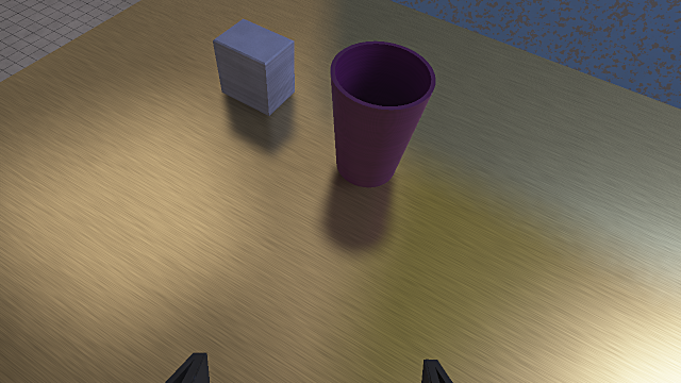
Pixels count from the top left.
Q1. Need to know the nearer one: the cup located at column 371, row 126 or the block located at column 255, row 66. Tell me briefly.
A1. Going with the cup.

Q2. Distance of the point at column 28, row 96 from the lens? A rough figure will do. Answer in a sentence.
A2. It's 377 mm away.

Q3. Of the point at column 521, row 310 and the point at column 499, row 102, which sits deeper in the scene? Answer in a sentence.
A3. My answer is the point at column 499, row 102.

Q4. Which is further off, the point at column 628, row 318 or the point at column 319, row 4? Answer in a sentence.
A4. The more distant is the point at column 319, row 4.

